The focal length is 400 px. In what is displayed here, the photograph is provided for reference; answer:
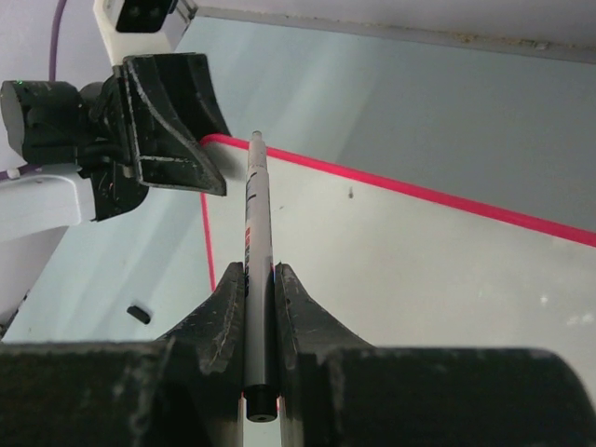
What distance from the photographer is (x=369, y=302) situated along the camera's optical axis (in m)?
0.275

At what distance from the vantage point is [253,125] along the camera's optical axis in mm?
617

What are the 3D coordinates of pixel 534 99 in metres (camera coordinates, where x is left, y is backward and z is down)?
(-0.267, -0.476, -0.141)

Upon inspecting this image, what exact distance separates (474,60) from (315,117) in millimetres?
212

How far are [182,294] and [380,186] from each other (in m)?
0.398

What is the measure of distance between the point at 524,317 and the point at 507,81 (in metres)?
0.367

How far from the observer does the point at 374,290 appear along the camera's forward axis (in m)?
0.269

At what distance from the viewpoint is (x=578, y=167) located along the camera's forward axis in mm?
435

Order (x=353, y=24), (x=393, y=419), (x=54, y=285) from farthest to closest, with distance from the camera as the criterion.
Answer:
(x=54, y=285) → (x=353, y=24) → (x=393, y=419)

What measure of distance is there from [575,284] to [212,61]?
0.658m

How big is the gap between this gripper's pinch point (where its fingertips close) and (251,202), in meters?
0.027

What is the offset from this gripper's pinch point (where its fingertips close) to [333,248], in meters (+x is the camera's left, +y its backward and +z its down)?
(-0.037, -0.125, -0.001)

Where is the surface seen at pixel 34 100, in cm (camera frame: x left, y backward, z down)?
(22.0, -31.5, -10.3)

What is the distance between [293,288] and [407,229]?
14.4 cm

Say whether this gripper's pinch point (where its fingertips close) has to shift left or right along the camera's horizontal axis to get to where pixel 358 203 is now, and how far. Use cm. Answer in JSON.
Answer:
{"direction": "right", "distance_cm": 5.0}

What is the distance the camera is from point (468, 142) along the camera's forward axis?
1.592 feet

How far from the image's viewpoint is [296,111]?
23.47 inches

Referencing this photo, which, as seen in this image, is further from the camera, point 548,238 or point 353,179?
point 353,179

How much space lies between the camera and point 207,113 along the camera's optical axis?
31.9 cm

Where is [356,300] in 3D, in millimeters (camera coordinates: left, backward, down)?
(-39, -280, 53)

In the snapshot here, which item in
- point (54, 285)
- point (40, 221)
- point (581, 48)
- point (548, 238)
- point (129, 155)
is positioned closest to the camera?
point (548, 238)

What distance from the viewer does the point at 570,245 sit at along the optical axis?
202 millimetres

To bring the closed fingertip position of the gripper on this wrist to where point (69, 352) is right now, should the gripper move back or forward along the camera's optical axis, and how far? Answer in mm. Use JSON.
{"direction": "back", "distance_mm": 115}

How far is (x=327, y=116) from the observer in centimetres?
57.1

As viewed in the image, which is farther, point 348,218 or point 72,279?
point 72,279

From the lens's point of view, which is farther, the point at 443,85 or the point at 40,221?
the point at 443,85

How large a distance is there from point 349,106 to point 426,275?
37.3 centimetres
